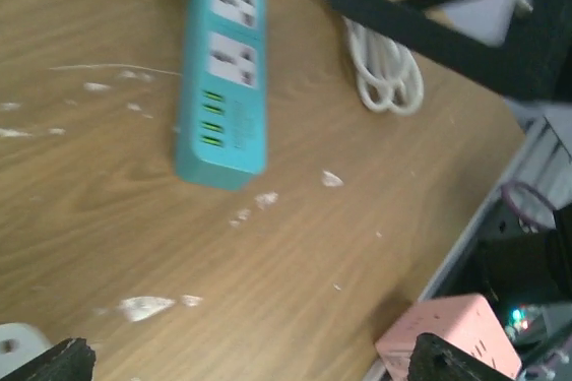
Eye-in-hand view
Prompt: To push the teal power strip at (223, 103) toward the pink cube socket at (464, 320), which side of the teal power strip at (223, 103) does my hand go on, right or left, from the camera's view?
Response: left

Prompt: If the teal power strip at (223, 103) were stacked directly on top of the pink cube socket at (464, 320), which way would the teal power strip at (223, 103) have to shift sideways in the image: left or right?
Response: right

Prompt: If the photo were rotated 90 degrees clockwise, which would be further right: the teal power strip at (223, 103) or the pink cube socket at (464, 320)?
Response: the teal power strip

